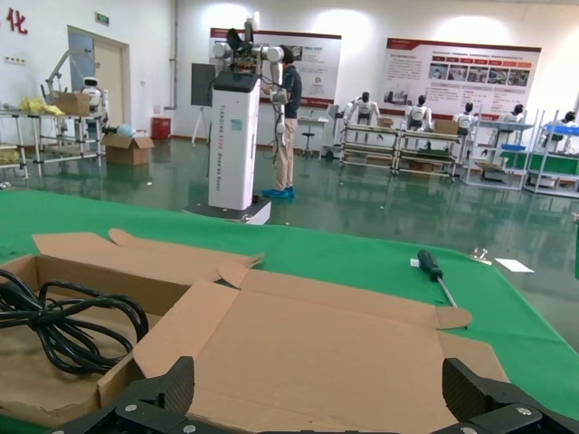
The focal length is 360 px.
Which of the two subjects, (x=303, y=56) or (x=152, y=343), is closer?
(x=152, y=343)

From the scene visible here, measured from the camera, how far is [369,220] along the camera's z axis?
11.301 ft

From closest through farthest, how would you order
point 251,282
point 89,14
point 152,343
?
1. point 152,343
2. point 251,282
3. point 89,14

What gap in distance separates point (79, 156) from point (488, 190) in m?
5.807

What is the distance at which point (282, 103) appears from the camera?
2.708 m

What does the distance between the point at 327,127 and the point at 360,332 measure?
5919mm

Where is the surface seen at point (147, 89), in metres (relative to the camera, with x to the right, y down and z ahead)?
(-2.478, -2.218, 6.043)

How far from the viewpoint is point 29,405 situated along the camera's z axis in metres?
0.263

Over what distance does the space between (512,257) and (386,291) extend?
9.406 feet

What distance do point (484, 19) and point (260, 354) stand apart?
6.741 metres

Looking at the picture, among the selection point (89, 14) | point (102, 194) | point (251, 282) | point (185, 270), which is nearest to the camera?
point (251, 282)

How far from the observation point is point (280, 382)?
0.301 m

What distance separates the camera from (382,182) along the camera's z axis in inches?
201.80

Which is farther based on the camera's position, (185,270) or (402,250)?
(402,250)

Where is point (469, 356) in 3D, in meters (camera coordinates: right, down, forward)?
(0.182, 0.141, 0.360)

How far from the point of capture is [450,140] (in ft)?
17.439

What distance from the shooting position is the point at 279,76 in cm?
264.2

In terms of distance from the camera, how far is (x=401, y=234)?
3.164 metres

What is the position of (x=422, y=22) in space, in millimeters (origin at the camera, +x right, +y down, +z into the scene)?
(2072, -3129, 5572)

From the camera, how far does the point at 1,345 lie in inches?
14.57

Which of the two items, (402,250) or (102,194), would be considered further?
(102,194)

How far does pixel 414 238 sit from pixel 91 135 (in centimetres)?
451.7

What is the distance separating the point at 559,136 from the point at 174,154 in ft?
18.449
